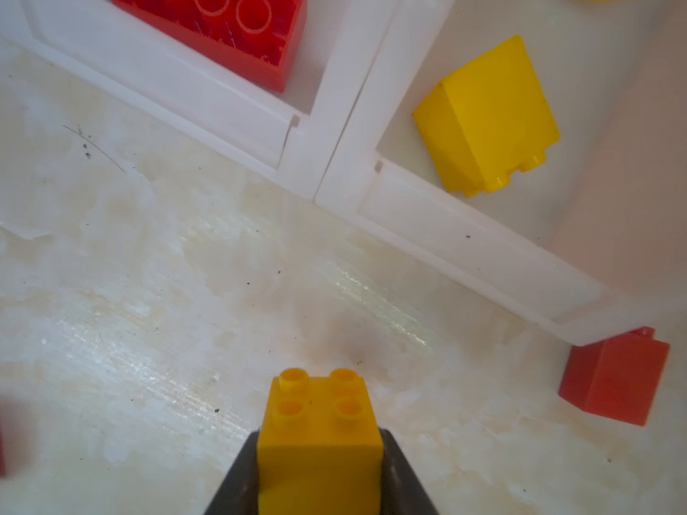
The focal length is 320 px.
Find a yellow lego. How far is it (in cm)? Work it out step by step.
Location: (484, 118)
Edges: (462, 67), (510, 173)
Size in the image = √((510 − 462)² + (173 − 67)²) = 116 px
Physical size ≈ 3.9 cm
Depth = focal length × physical size / size in the image = 320 × 3.9 / 116 = 10.8 cm
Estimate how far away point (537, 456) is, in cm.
16.3
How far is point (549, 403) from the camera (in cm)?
16.1
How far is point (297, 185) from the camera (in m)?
0.114
